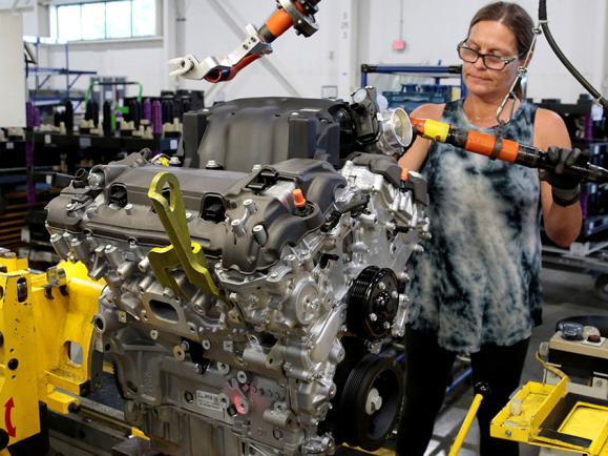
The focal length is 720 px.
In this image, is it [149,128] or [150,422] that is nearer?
[150,422]

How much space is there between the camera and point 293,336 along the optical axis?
1589mm

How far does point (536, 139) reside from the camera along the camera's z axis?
6.75 ft

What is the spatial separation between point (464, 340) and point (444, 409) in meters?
1.96

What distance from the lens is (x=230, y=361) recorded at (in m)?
1.73

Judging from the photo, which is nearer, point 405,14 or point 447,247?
point 447,247

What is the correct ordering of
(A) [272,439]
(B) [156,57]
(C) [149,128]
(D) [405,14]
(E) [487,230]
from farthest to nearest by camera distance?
(B) [156,57]
(D) [405,14]
(C) [149,128]
(E) [487,230]
(A) [272,439]

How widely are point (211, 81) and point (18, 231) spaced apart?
19.2 ft

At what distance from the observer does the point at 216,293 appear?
1577mm

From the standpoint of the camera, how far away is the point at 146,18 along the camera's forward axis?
12.6 meters

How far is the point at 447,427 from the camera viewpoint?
375 centimetres

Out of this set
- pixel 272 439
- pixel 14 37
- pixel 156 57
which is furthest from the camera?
pixel 156 57

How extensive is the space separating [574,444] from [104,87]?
1198cm

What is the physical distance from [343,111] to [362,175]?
24cm

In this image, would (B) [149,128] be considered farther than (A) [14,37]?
Yes

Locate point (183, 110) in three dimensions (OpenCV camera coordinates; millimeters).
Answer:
(-1102, -1069, 6610)

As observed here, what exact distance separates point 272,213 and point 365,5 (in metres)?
9.24

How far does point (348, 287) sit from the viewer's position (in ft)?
5.58

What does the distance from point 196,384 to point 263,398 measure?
0.22 m

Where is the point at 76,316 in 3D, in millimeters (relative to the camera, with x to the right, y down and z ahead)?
(-830, 323, 2640)

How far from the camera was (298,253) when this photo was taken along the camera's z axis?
1551mm

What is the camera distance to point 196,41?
11.9 m

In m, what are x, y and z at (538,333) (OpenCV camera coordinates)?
(1.73, 0.78, 5.32)
